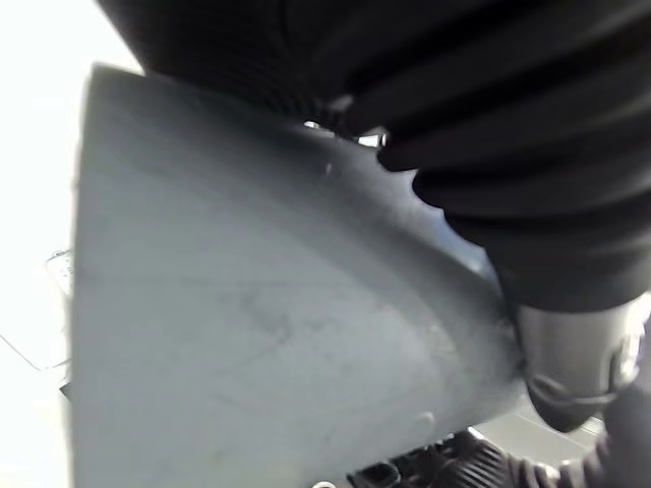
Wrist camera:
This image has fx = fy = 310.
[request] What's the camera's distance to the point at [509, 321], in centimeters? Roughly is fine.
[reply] about 9 cm
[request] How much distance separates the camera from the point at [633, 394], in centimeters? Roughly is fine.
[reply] about 15 cm
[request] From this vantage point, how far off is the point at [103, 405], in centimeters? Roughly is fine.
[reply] about 5 cm
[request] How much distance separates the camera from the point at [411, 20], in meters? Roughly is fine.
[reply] about 0.05 m
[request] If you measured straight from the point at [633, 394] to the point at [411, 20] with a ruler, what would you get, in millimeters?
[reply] about 205 mm
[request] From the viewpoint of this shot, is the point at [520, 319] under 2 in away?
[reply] nope
